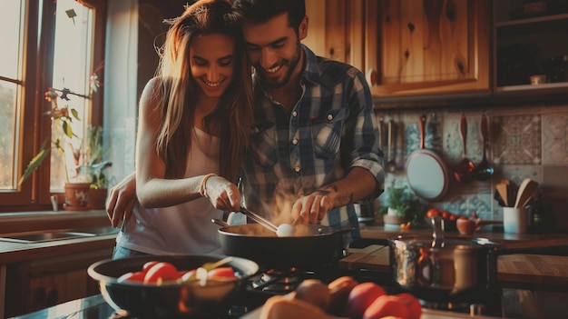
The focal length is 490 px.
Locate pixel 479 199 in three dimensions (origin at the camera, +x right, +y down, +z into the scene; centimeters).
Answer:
(101, 21, 254)

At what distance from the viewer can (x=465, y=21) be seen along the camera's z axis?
2336 millimetres

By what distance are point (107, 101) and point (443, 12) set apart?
177 cm

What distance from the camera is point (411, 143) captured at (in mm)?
2721

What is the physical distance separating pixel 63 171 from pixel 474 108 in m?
2.12

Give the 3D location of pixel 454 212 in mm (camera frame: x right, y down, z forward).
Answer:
(895, 277, 2588)

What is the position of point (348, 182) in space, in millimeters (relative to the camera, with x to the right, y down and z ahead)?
(162, 57, 1229)

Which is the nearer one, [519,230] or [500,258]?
[500,258]

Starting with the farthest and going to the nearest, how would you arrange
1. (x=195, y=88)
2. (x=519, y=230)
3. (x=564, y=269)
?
(x=519, y=230), (x=195, y=88), (x=564, y=269)

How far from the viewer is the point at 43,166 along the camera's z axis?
2.27m

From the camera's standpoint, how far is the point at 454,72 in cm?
234

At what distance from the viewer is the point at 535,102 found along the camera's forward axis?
97.7 inches

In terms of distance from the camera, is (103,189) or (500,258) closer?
(500,258)

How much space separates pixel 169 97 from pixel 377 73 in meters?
1.47

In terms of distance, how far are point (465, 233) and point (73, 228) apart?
5.75 feet

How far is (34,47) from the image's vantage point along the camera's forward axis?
2199 mm

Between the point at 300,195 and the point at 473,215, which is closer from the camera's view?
the point at 300,195

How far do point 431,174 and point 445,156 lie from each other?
12cm

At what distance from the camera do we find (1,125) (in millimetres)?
2082

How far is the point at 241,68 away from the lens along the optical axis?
1.31 m

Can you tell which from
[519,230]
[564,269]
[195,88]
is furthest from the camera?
[519,230]

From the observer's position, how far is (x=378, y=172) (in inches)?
50.4

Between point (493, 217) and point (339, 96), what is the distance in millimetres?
1501
